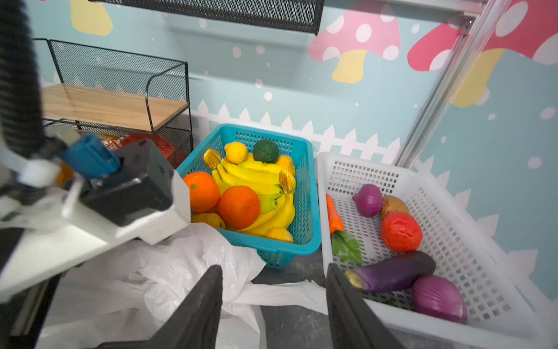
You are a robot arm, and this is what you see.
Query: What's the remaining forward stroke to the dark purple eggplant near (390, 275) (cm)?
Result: The dark purple eggplant near (390, 275) is 14.7 cm ahead.
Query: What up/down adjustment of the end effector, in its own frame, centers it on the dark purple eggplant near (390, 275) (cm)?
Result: The up/down offset of the dark purple eggplant near (390, 275) from the tool axis, in gripper coordinates, is 20.5 cm down.
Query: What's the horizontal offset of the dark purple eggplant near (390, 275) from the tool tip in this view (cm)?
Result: My estimate is 19.3 cm right.
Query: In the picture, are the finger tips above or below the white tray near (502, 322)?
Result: The finger tips appear above the white tray near (502, 322) in the picture.
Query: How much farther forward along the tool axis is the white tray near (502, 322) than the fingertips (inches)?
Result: Roughly 3.1 in ahead of the tips.
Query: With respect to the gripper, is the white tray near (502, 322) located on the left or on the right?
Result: Right for the white tray near (502, 322).
